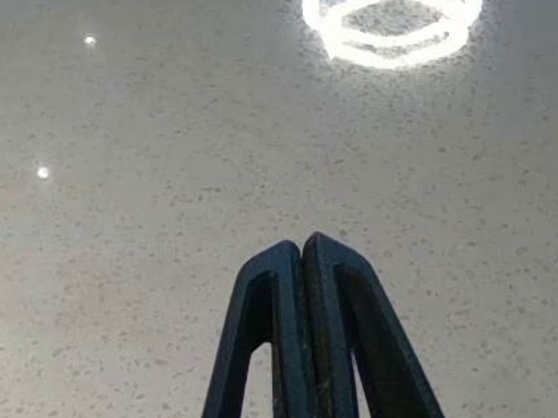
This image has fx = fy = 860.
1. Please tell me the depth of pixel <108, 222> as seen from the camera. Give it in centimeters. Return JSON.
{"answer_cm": 44.2}
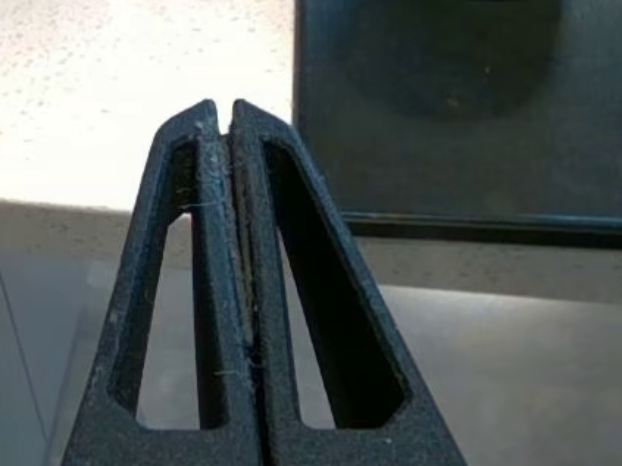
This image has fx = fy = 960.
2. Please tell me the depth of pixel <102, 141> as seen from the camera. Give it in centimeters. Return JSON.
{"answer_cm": 43.6}
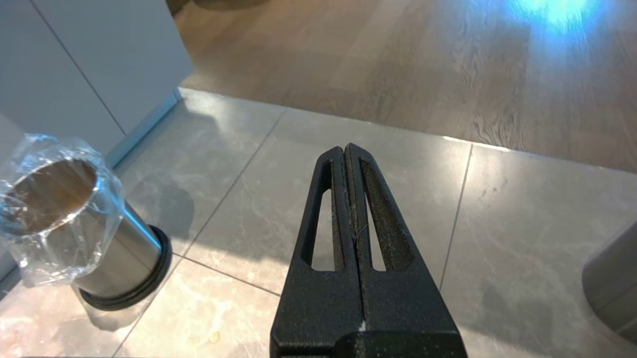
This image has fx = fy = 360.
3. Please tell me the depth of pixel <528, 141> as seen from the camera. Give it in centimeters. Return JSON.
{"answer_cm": 97.9}
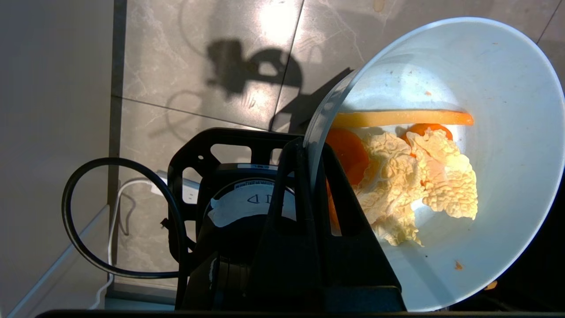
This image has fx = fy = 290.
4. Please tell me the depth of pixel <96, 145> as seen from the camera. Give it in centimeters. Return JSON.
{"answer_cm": 58.3}
